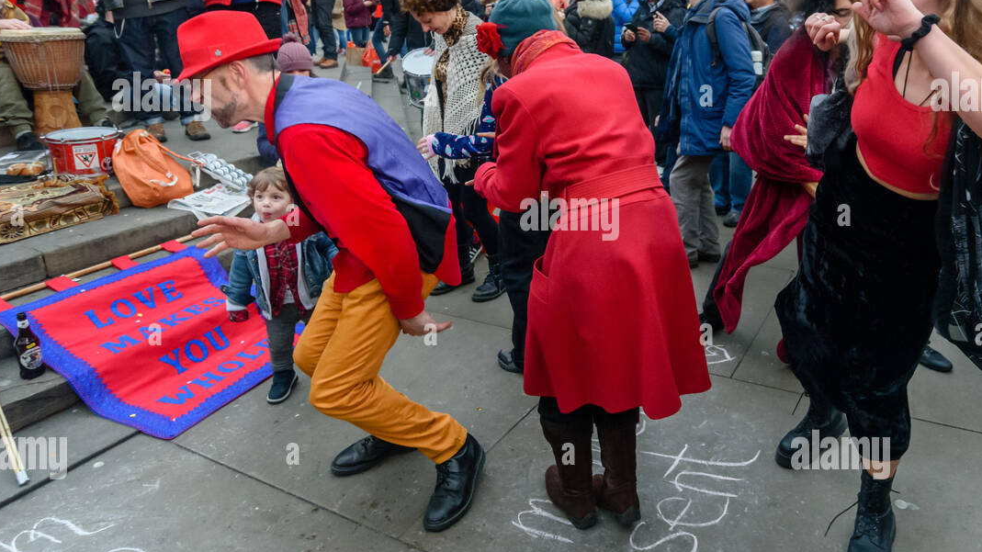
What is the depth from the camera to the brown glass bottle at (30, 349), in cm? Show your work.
Opposite edges: (20, 311), (34, 378)
True size across the view ~ 34.0 cm
Apparent size = sqrt((34 - 20)**2 + (378 - 311)**2) = 68 px
Focal length ~ 690 px
Depth = focal length * true size / apparent size = 690 * 34.0 / 68 = 345.0 cm
